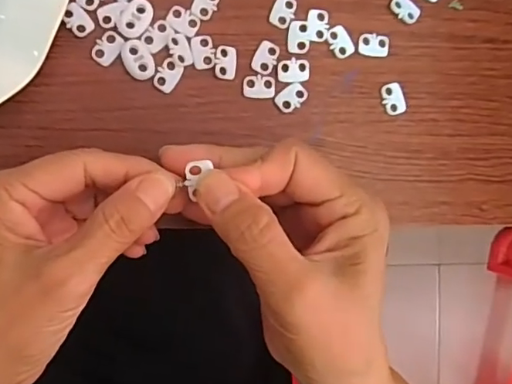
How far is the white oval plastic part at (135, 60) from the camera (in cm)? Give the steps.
Edge pixels: (137, 39), (137, 80)
Real span ≈ 2.3 cm
Span in the image = 80 - 39 = 41 px
Focal length ≈ 510 px
Depth = focal length × real span / span in the image = 510 × 2.3 / 41 = 28.6 cm
